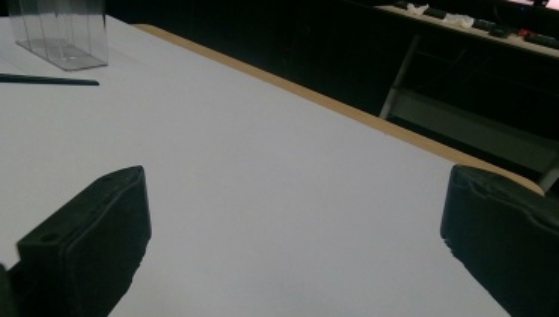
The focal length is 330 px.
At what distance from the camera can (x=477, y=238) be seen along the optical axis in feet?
0.253

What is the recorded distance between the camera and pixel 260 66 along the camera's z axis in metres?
1.735

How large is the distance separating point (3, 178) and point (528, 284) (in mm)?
300

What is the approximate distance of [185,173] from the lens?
0.282m

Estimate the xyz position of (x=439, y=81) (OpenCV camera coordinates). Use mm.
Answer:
(761, -366, 1584)

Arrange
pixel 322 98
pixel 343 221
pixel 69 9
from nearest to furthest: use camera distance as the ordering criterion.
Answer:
pixel 343 221 → pixel 69 9 → pixel 322 98

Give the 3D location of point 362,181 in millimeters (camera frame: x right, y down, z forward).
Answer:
(84, 23, 334)

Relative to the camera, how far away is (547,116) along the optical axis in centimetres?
143.5

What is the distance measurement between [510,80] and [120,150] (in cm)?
167.5

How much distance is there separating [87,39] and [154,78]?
0.091 meters

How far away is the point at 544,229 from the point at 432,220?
0.263 metres

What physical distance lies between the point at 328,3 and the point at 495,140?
40.71 inches

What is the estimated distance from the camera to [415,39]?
1509 millimetres

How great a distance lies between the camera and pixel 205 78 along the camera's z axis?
0.471 metres

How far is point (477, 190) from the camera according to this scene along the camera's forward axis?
77mm

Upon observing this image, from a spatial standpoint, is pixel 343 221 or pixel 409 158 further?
pixel 409 158

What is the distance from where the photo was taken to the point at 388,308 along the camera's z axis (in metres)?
0.214

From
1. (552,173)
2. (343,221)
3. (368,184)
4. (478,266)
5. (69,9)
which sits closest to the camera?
(478,266)

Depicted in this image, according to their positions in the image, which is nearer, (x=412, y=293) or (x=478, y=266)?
(x=478, y=266)

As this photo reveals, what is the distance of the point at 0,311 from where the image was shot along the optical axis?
1.79 inches

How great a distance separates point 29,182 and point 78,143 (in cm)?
6.0

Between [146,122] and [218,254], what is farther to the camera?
[146,122]

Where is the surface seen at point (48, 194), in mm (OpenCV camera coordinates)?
(-166, 26, 226)
